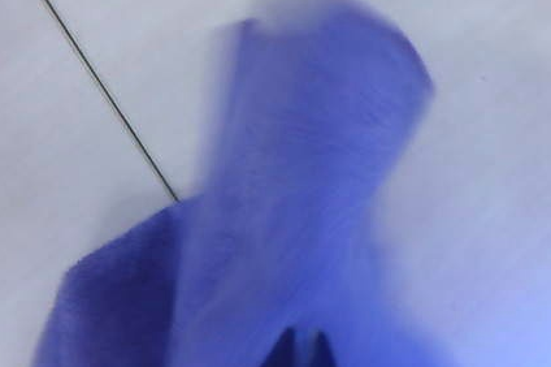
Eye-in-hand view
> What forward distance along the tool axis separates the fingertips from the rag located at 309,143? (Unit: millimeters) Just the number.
172
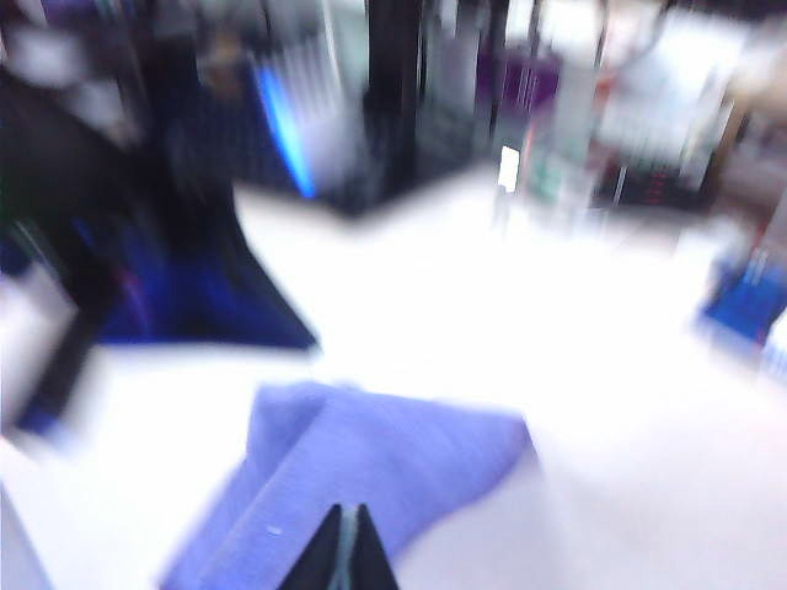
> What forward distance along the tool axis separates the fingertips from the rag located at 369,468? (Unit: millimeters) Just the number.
169
